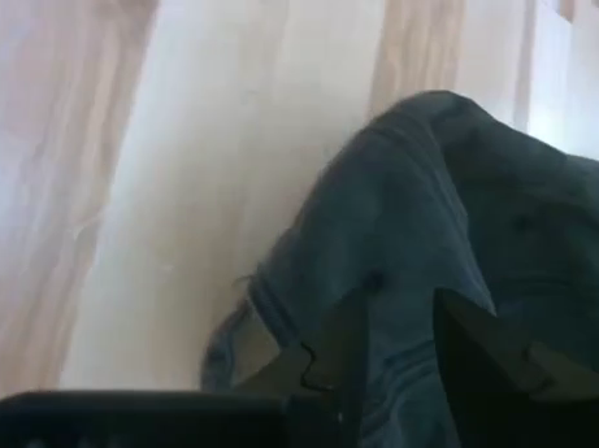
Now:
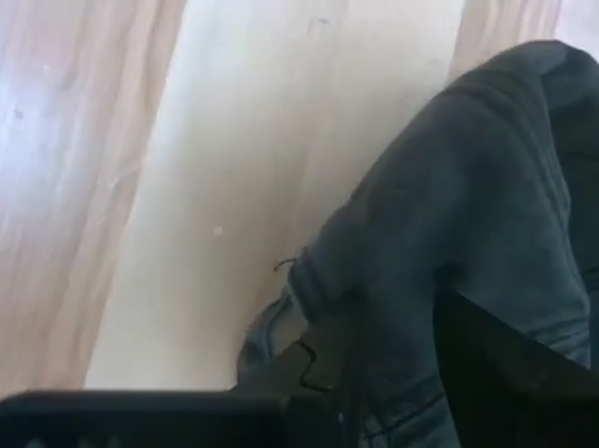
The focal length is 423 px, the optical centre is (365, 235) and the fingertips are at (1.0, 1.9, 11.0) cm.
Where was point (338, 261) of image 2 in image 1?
[285, 274]
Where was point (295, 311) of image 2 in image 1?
[254, 319]
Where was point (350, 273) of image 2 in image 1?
[295, 284]
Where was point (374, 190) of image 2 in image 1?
[310, 213]
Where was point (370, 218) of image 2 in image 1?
[308, 237]
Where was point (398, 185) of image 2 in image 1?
[327, 209]
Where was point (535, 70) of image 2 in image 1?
[426, 113]
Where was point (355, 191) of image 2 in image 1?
[295, 217]
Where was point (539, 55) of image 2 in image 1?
[429, 101]
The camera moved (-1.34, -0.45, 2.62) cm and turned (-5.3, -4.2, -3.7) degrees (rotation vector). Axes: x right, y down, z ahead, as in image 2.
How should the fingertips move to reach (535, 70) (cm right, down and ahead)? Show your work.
Same point in image 1: (426, 113)
Lens distortion: small
Without the rotation = (426, 113) rotated by (5.3, 4.2, 3.7) degrees = (470, 73)
Parallax in x = 470 - 535 = -65 px
Pixels from centre = 470 - 365 = 105 px
Depth = (focal length · move right - pixels from centre · move ahead) / parallax = (423 · (-1.34) - 105 · 2.62) / (-65) = (-566.82 - 275.1) / (-65) = -841.92 / (-65) = 13.0 cm
Right of the camera = (x - centre x) · depth / focal length = (535 - 365) · 13.0 / 423 = 5.2 cm
Down from the camera = (y - centre y) · depth / focal length = (70 - 235) · 13.0 / 423 = -5.1 cm
From the fingertips = (right, down, depth) - fingertips = (5.2, -5.1, 13.0) - (1.0, 1.9, 11.0) = (4.2, -7.0, 2.0) cm
Would closing now pinch that exact spot? no
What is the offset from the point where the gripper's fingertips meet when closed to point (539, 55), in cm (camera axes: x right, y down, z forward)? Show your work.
Same point in image 1: (429, 101)
Lens distortion: small
Without the rotation = (429, 101) rotated by (5.3, 4.2, 3.7) degrees = (474, 60)
Parallax in x = 474 - 539 = -65 px
Pixels from centre = 474 - 365 = 109 px
Depth = (focal length · move right - pixels from centre · move ahead) / parallax = (423 · (-1.34) - 109 · 2.62) / (-65) = (-566.82 - 285.58) / (-65) = -852.4 / (-65) = 13.1 cm
Right of the camera = (x - centre x) · depth / focal length = (539 - 365) · 13.1 / 423 = 5.4 cm
Down from the camera = (y - centre y) · depth / focal length = (55 - 235) · 13.1 / 423 = -5.6 cm
From the fingertips = (right, down, depth) - fingertips = (5.4, -5.6, 13.1) - (1.0, 1.9, 11.0) = (4.4, -7.5, 2.1) cm
Would closing now pinch that exact spot? no
